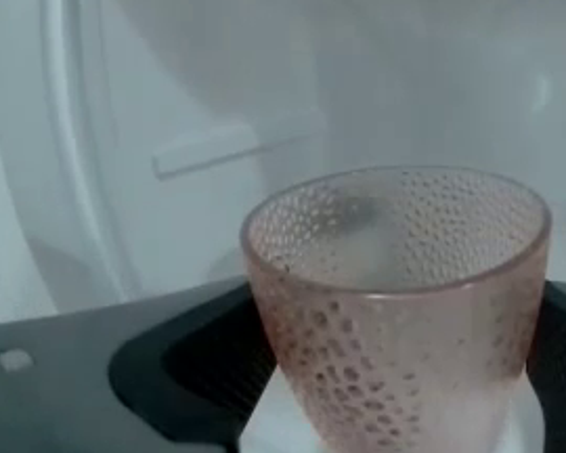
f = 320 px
Behind point (518,351), at a greater camera distance, sits point (422,3), by 9.8 cm.
Behind point (369,244), at a greater camera distance, sits point (151,32), by 5.2 cm.
The camera sees point (263,141) at a depth of 22.0 cm.
The z-distance from the camera to point (206,254) is 21.1 cm.
